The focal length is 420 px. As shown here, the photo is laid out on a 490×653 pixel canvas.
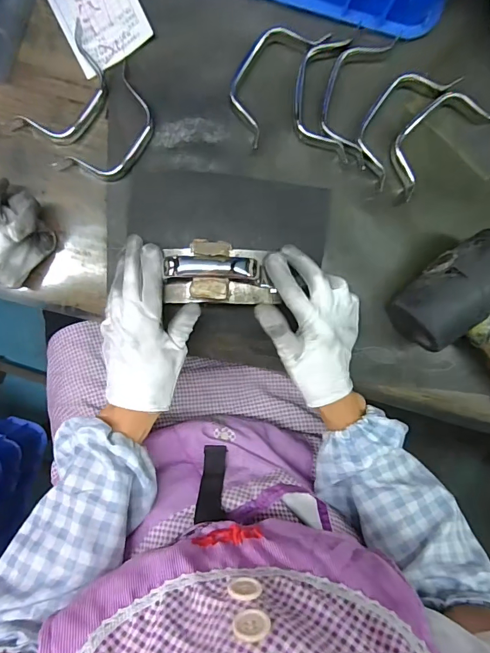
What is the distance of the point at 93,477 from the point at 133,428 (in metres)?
0.057

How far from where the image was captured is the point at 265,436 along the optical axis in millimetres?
470

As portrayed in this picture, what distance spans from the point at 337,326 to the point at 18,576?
0.361 m

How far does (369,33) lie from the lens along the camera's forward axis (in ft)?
1.475

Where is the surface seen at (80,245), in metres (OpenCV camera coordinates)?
(-0.178, -0.084, 0.452)

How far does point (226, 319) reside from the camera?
45.2cm

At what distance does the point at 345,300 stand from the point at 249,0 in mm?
309

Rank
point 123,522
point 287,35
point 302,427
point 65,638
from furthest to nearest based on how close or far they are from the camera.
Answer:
point 302,427 → point 287,35 → point 123,522 → point 65,638

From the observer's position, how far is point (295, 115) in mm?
445

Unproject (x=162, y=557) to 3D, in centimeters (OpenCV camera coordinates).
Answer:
(-5.6, 15.9, 26.6)

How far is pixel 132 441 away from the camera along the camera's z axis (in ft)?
1.241

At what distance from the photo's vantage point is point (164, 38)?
444 millimetres

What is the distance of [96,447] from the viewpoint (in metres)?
0.362

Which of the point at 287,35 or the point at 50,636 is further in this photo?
the point at 287,35

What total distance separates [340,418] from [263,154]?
0.282 m

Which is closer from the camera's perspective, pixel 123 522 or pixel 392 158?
pixel 123 522

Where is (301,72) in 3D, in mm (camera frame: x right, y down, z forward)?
(53, -242, 440)

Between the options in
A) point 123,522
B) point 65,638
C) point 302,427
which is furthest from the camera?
point 302,427

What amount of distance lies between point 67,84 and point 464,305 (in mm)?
449

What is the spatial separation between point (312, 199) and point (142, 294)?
20.5 cm

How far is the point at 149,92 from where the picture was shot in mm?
442

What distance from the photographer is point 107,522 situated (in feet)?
1.132

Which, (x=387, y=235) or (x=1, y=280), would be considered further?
(x=387, y=235)
